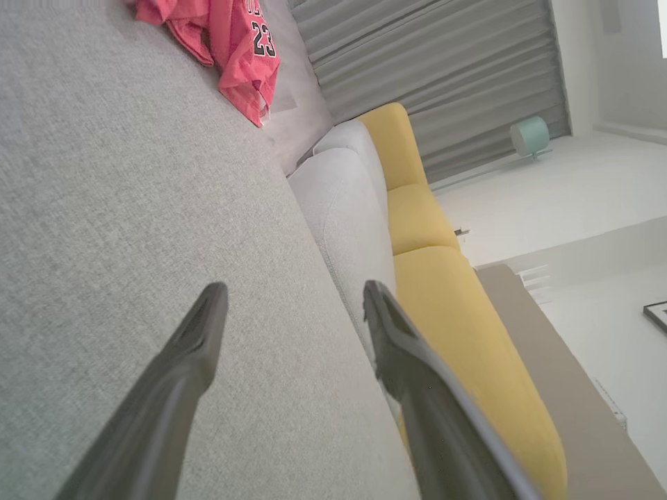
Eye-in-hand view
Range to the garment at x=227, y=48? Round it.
0.3 m
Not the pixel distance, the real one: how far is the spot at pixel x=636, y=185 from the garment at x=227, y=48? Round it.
2.7 m
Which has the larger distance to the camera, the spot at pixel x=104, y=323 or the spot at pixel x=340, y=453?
the spot at pixel x=340, y=453
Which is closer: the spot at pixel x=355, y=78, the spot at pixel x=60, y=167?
the spot at pixel x=60, y=167
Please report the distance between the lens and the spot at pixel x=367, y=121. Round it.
2.8 m
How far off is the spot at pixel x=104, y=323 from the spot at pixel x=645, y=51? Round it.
3.7 m
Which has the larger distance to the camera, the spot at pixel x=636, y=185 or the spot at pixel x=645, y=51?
the spot at pixel x=645, y=51
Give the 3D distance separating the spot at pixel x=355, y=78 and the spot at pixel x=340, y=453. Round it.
3.7 m
